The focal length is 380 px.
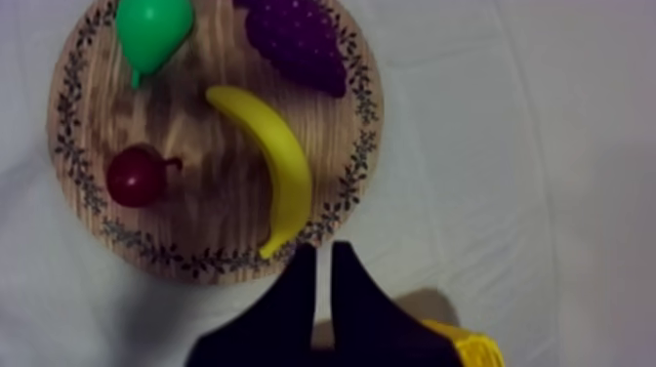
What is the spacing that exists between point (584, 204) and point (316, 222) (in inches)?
13.60

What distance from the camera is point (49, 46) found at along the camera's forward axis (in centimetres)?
24.6

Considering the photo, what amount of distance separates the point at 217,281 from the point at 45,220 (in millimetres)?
166

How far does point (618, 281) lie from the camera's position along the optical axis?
0.39 metres

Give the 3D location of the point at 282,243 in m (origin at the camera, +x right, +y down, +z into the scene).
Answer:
(-0.046, 0.048, 0.308)

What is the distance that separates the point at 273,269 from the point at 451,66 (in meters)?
0.28

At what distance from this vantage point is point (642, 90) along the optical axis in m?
0.30

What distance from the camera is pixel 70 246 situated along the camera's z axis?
0.866 ft

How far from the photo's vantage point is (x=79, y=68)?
0.26 m

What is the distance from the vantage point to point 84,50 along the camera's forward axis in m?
0.26

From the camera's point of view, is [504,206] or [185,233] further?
[504,206]

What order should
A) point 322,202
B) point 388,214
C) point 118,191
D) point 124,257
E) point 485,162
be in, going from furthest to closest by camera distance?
1. point 485,162
2. point 388,214
3. point 322,202
4. point 124,257
5. point 118,191

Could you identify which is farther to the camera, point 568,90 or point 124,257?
point 568,90

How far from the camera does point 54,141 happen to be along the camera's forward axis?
0.25 m

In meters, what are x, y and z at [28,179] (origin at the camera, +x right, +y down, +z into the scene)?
(-0.268, -0.005, 0.247)

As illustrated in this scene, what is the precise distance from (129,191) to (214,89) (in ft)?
0.35

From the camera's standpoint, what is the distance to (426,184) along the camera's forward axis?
0.38 m

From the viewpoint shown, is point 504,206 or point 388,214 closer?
point 388,214

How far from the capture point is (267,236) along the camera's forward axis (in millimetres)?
318

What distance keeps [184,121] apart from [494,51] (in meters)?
0.35

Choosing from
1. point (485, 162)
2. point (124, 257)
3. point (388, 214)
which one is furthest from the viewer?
point (485, 162)

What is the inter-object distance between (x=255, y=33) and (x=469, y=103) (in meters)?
0.24

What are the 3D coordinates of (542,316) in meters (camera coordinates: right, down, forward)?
(0.296, 0.192, 0.471)
